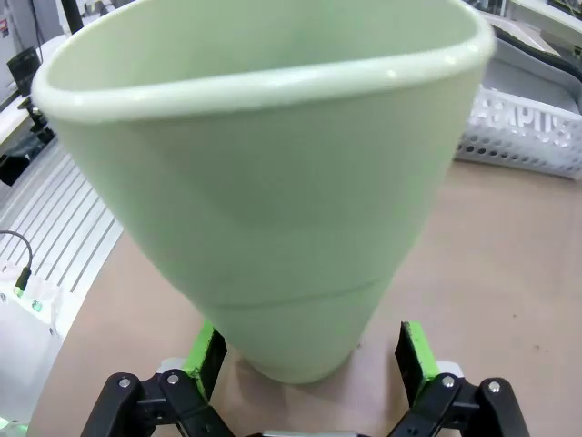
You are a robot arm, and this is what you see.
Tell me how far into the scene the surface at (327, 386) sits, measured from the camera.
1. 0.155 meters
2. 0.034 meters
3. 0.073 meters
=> 1. 0.155 meters
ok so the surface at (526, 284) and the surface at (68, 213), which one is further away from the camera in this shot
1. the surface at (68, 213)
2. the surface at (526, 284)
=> 1. the surface at (68, 213)
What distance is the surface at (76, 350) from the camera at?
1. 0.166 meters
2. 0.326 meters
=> 1. 0.166 meters
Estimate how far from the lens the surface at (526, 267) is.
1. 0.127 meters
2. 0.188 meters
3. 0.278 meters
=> 2. 0.188 meters
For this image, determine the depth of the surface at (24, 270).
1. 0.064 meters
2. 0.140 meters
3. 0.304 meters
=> 3. 0.304 meters
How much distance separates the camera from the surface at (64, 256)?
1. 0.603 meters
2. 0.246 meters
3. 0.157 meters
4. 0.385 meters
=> 4. 0.385 meters
